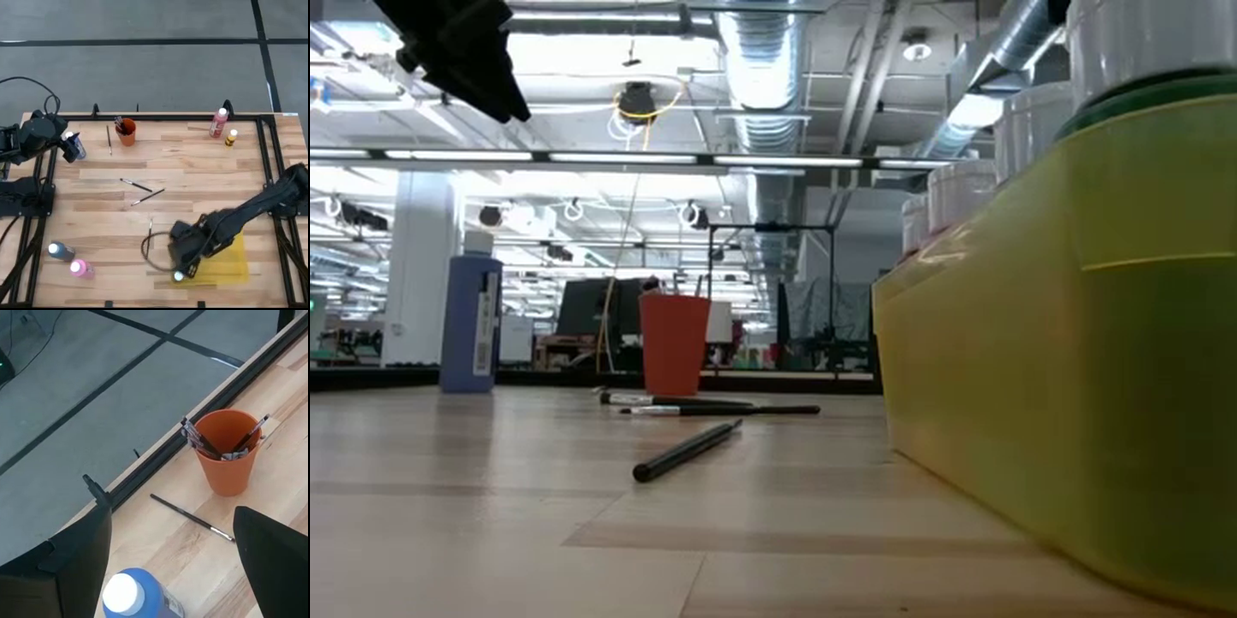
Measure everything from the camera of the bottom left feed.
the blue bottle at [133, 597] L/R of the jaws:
left
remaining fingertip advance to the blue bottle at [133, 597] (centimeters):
6
